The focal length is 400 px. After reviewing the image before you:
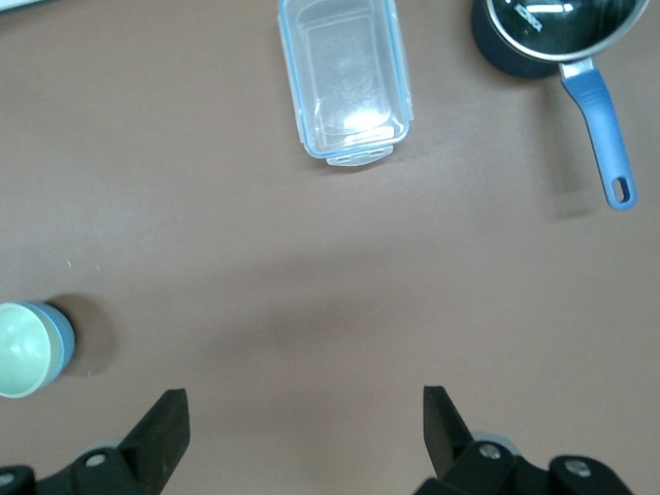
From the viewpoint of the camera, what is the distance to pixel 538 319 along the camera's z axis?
21.66 inches

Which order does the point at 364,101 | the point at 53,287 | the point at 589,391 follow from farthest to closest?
the point at 53,287
the point at 589,391
the point at 364,101

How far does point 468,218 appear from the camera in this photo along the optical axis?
544mm

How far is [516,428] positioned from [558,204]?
1.063ft

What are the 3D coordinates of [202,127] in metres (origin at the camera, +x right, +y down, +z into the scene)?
(-0.186, -0.174, 0.568)

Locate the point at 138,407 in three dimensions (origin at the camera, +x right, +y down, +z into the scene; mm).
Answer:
(-313, 256, 639)

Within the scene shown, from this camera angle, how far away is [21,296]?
25.04 inches

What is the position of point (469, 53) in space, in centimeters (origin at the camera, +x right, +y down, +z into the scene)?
(17.9, -25.6, 51.7)

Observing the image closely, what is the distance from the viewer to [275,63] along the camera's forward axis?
1.791ft

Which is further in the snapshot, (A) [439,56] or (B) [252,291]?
(B) [252,291]

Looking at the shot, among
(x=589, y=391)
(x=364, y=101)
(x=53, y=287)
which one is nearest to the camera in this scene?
(x=364, y=101)

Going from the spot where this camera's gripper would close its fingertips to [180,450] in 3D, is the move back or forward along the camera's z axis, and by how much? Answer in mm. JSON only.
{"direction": "back", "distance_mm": 22}

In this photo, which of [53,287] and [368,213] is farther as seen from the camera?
[53,287]

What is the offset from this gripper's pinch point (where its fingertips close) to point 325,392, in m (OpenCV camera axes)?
(0.000, 0.155, 0.435)

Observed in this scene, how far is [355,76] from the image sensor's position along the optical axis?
0.509 metres

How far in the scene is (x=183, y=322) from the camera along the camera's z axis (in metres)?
0.611

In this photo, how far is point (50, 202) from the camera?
60.9cm

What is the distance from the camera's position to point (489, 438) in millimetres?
577

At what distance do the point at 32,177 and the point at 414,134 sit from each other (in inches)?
22.68

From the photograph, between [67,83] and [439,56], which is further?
[67,83]

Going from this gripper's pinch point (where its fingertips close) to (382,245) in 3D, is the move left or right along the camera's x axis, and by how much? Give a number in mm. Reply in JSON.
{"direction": "right", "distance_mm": 80}

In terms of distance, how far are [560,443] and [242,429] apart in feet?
1.546

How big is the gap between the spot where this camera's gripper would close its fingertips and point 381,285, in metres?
0.413

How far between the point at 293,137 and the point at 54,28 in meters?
0.385

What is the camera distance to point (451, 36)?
0.517 metres

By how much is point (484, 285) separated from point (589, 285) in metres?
0.139

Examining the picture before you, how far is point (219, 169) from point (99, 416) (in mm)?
453
